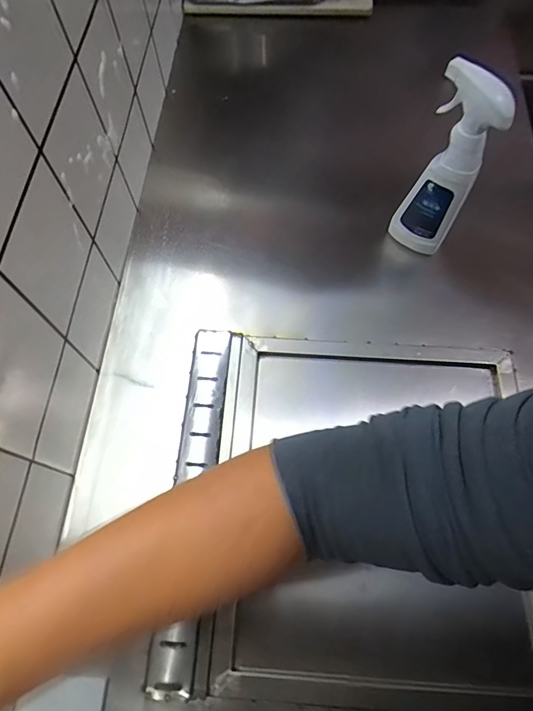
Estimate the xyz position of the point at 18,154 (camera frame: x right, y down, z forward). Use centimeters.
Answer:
(-25.8, -20.9, 46.5)

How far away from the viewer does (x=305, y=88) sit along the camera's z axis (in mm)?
977

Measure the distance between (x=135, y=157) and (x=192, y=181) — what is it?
0.584 metres

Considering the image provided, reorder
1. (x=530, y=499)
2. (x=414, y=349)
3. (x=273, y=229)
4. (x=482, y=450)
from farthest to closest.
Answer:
(x=273, y=229)
(x=414, y=349)
(x=482, y=450)
(x=530, y=499)

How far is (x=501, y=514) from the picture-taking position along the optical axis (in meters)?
0.244

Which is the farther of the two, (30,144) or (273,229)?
(273,229)

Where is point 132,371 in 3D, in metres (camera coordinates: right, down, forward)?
(-0.205, 0.025, 0.683)

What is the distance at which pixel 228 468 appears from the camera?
335 mm

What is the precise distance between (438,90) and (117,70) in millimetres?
496

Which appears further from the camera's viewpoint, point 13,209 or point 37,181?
point 37,181

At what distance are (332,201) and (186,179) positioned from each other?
45.1cm

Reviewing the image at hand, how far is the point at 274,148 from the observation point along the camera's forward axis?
1.156 meters

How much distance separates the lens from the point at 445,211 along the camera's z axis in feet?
2.242

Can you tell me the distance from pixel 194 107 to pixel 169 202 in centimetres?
35.4

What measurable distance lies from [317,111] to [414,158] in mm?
255

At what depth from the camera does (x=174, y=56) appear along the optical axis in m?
1.069

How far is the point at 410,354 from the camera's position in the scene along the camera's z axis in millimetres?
694

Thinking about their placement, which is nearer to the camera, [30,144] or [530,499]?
[530,499]

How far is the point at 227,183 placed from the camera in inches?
52.08

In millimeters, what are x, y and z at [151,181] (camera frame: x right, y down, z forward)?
(-351, -532, 1364)

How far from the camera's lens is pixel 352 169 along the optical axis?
107.8 centimetres

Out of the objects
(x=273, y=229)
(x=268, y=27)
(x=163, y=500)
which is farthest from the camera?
(x=273, y=229)

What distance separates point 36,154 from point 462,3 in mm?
1306
